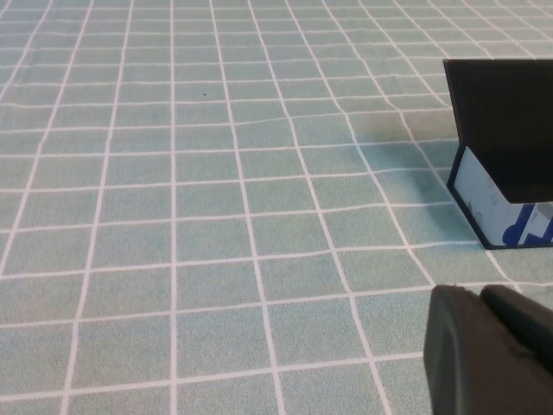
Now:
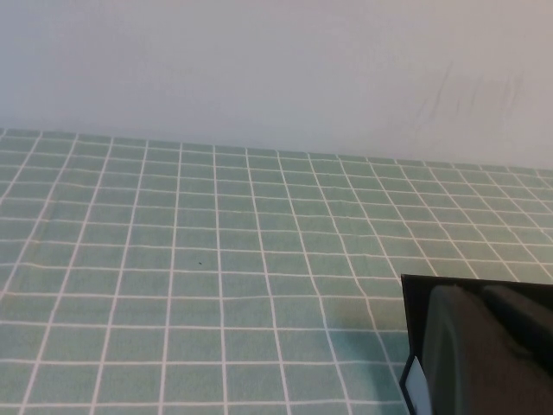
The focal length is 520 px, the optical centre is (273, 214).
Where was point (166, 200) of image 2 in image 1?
[159, 40]
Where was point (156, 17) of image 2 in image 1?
out of view
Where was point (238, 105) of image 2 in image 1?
out of view
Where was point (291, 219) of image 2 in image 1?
[305, 49]
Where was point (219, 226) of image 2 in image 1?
[223, 61]
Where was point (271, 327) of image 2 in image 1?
[293, 146]
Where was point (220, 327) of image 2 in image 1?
[234, 149]
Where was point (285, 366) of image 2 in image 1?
[313, 179]
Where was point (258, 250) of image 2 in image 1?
[270, 79]
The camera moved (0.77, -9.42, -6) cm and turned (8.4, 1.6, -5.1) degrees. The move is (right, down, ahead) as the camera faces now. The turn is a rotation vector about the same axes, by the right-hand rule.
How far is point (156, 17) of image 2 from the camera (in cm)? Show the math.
Match in image 1: out of view, so can't triangulate
Depth by eye: about 67.1 cm
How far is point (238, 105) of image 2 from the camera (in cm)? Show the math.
Match in image 1: out of view, so can't triangulate
Depth by eye: about 75.2 cm
